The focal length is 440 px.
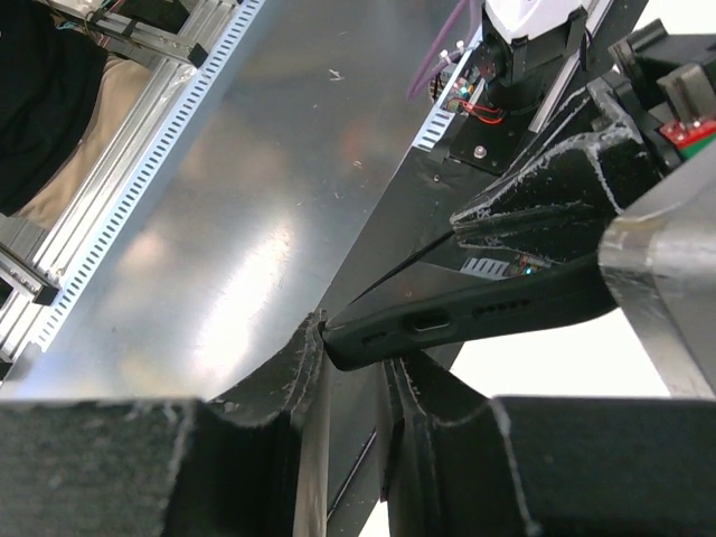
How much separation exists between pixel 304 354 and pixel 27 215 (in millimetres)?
817

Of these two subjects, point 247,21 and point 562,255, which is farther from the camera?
point 247,21

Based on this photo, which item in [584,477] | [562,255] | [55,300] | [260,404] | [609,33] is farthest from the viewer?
[55,300]

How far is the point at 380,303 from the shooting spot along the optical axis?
4.33 inches

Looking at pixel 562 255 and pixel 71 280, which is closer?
pixel 562 255

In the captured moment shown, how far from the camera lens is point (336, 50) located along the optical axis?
585 mm

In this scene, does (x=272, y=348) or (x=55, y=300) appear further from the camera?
(x=55, y=300)

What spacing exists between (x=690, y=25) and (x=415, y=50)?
0.30m

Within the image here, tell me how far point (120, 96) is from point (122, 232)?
236mm

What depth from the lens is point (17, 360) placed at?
1.985 ft

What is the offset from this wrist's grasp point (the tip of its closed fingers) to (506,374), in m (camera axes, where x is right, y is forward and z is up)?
(0.147, 0.281, -0.084)

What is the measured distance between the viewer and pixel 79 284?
61.0cm

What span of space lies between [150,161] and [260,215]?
21.3 centimetres

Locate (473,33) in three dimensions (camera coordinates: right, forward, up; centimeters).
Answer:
(13.3, 50.2, 27.8)

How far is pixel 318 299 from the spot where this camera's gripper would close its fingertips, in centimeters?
35.8

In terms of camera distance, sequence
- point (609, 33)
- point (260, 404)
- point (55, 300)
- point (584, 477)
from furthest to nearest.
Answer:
point (55, 300), point (609, 33), point (260, 404), point (584, 477)

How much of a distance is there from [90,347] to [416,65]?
564mm

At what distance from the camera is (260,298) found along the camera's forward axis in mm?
525

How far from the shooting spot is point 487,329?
96mm

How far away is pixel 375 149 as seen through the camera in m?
0.53

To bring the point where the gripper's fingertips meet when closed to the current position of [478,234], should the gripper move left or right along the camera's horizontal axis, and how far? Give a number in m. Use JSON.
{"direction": "right", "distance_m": 0.050}

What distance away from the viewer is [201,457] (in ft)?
0.11

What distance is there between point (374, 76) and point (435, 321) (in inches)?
20.77

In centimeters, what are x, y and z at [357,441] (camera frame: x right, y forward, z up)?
(-0.2, 45.0, -17.5)

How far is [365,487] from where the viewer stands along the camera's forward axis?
1.443 ft

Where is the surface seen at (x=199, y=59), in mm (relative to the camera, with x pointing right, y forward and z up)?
(-239, 645, 317)

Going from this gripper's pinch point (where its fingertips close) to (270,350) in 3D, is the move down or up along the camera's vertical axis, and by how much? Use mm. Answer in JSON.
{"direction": "down", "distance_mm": 74}
